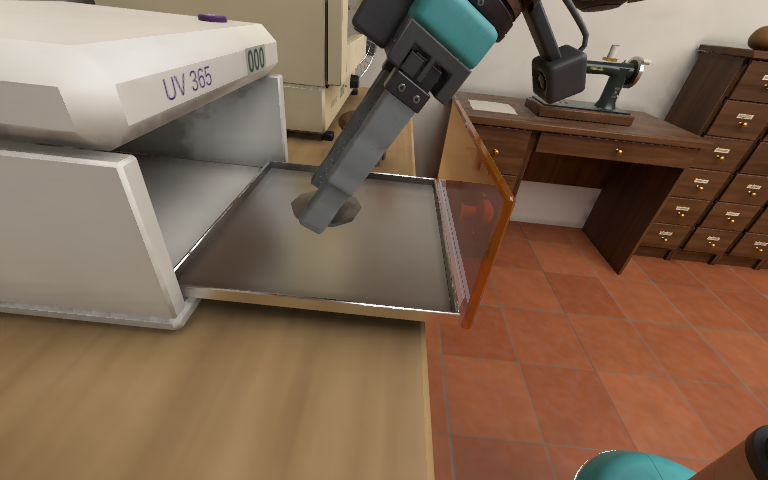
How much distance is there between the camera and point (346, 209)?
0.797 ft

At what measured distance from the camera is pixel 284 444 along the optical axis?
0.630 ft

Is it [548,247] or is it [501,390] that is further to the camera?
[548,247]

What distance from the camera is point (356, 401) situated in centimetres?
21.7

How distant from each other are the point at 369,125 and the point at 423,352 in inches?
6.58

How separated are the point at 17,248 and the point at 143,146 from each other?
28.7 cm

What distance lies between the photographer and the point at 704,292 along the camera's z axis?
70.90 inches

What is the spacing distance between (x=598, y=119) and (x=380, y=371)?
167.8 cm

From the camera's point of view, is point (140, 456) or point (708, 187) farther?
point (708, 187)

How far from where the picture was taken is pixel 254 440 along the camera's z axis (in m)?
0.192

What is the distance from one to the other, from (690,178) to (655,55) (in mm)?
636

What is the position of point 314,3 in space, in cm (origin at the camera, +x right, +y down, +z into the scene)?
(-9.9, -33.8, 48.6)

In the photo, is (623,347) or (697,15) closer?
(623,347)

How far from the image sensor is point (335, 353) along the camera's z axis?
9.63 inches

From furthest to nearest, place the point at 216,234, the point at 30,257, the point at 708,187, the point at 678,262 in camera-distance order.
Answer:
the point at 678,262 > the point at 708,187 > the point at 216,234 > the point at 30,257

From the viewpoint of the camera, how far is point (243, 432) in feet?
0.640

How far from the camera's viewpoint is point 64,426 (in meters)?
0.189

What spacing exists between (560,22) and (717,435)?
1789 millimetres

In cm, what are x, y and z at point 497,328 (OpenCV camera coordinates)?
(48.6, 37.9, 145.4)

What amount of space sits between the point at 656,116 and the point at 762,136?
429 millimetres

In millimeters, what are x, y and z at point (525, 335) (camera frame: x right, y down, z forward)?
(599, 404, 1437)

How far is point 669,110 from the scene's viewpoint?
5.880 ft

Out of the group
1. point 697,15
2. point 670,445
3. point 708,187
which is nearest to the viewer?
point 670,445
